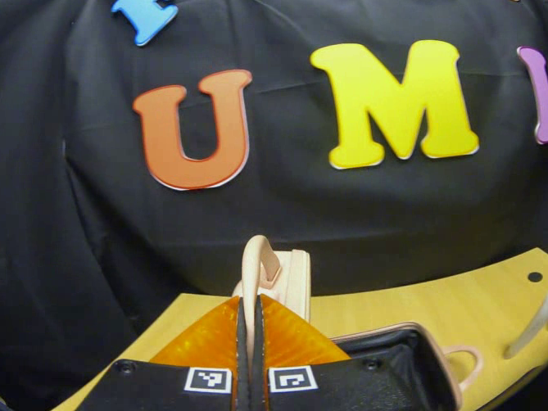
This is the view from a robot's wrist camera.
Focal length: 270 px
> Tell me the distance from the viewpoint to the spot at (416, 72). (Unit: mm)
about 435mm
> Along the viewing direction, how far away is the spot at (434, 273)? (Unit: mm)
about 555mm
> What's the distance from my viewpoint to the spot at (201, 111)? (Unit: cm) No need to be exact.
about 55cm
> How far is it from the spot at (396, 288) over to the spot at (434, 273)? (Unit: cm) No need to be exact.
about 11cm
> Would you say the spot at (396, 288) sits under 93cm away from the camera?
yes
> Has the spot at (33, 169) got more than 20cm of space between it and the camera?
yes
